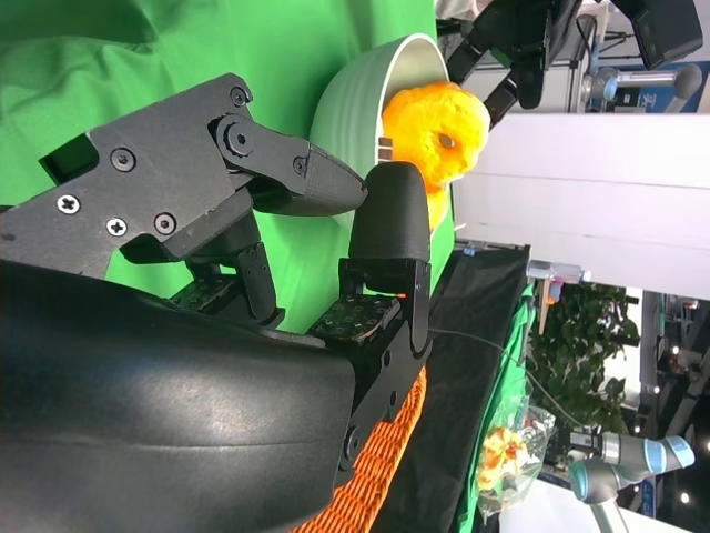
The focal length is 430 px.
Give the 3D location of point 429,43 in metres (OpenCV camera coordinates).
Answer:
(0.063, -0.203, 0.391)

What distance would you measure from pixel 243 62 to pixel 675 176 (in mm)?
2401

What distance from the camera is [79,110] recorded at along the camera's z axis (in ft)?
0.71

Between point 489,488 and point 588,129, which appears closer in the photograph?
point 489,488

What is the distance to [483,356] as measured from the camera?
1052 millimetres

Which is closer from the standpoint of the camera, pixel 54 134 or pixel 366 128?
pixel 54 134

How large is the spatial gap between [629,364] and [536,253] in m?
2.17

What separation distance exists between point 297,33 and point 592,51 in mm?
2920

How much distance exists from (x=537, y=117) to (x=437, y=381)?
5.811 feet

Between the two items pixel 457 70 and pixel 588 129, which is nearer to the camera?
pixel 457 70

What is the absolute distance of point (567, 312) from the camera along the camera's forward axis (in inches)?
164.46

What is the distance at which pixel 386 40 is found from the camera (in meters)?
0.50

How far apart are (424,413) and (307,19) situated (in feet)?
2.83

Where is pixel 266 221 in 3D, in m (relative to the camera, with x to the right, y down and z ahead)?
(-0.079, -0.037, 0.362)

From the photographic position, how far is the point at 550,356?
3978mm

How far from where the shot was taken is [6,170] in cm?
19.0

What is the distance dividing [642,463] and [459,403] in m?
0.48

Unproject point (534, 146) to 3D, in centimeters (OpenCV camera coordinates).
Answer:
(94.9, -65.3, 234.2)

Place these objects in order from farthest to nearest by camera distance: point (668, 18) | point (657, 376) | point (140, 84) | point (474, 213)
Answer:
1. point (657, 376)
2. point (474, 213)
3. point (668, 18)
4. point (140, 84)

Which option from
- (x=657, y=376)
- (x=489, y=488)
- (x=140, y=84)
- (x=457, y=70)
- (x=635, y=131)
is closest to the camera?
(x=140, y=84)

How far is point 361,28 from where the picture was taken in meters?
0.45

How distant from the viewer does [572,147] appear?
2.24 meters

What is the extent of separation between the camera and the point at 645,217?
2.25 meters
